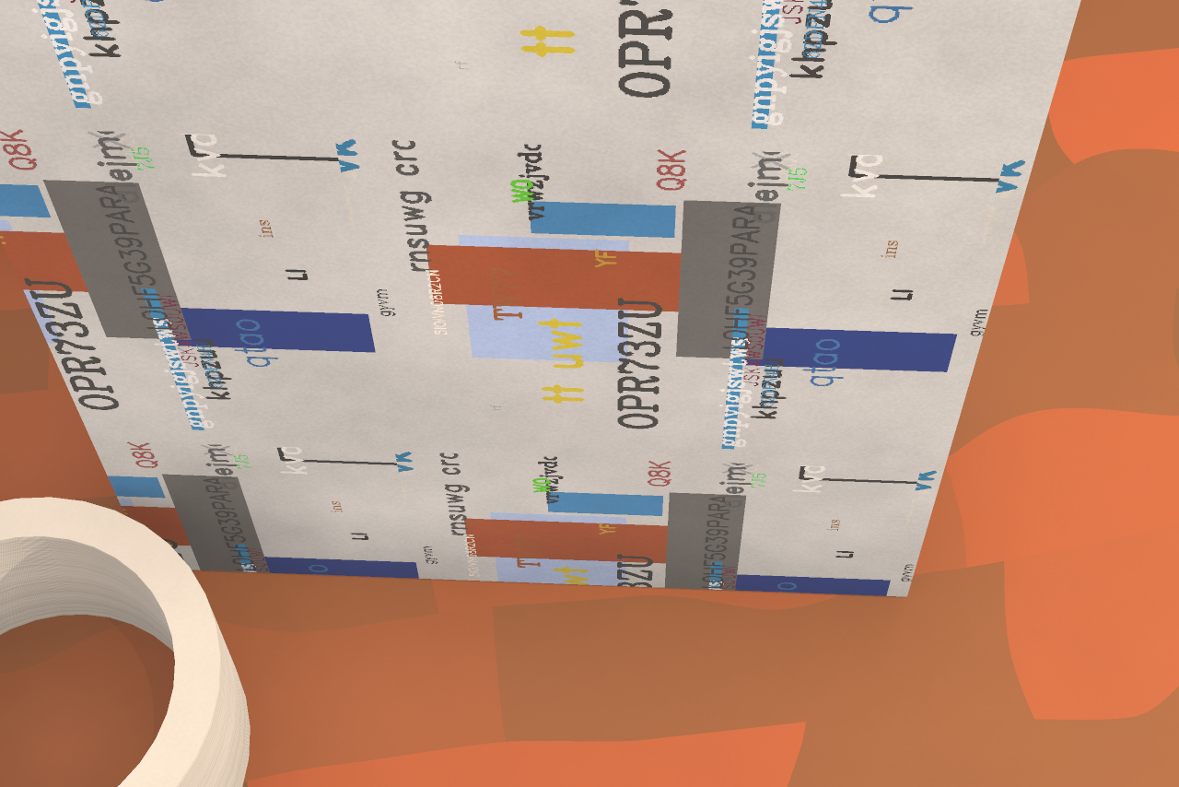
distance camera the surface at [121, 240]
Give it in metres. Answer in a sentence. The surface at [121, 240] sits about 0.432 metres away.
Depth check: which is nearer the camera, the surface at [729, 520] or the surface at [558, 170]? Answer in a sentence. The closer one is the surface at [558, 170].
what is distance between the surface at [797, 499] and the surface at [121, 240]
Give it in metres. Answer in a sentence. My estimate is 0.179 metres.
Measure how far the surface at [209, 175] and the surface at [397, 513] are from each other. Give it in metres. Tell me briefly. Somewhere around 0.147 metres.
